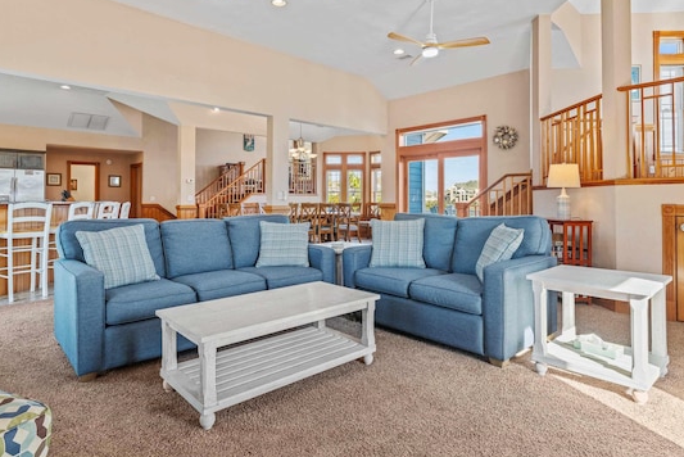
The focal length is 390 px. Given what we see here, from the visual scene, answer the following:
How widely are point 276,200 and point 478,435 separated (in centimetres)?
484

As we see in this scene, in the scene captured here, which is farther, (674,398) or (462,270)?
(462,270)

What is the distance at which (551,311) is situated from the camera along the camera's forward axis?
3.04m

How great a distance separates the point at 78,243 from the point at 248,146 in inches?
369

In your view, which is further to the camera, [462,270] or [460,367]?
[462,270]

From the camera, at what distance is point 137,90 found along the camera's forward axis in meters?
4.56

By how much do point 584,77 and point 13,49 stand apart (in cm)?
786

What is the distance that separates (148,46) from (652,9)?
795 centimetres

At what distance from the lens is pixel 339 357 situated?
7.91ft

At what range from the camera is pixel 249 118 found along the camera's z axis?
9.48 m

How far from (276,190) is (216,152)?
19.9 feet

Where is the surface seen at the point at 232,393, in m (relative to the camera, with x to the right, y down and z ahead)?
(-0.55, 0.83, 1.96)

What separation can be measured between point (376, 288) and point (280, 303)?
116 cm

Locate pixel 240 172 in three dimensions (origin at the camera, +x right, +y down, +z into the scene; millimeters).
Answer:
(-2881, -1588, 10774)

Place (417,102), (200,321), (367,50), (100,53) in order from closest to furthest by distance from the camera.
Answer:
(200,321), (100,53), (367,50), (417,102)

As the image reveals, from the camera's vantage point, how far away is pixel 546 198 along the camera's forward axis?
208 inches

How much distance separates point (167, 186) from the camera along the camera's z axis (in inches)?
391

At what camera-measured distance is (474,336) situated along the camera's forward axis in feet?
8.87

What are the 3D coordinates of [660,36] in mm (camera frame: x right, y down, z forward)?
(5362, -3251, 6701)

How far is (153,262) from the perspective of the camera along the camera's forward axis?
3.03m

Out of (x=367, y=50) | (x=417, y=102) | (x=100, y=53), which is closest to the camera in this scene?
(x=100, y=53)

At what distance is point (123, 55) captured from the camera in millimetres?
4426

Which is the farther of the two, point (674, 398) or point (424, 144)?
point (424, 144)
